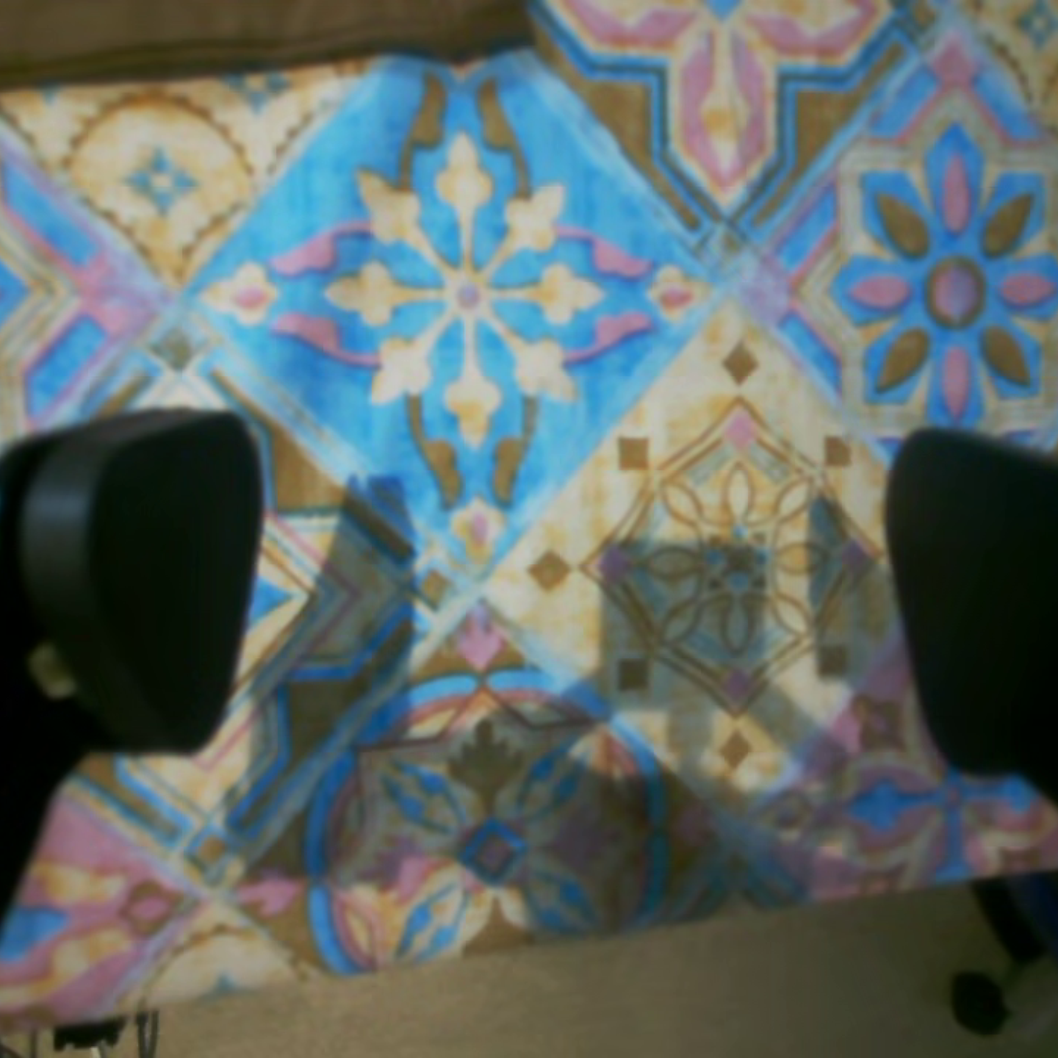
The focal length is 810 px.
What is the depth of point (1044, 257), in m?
0.207
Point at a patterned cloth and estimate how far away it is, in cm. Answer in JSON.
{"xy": [582, 284], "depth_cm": 18.4}
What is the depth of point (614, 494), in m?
0.190
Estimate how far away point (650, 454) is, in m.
0.191
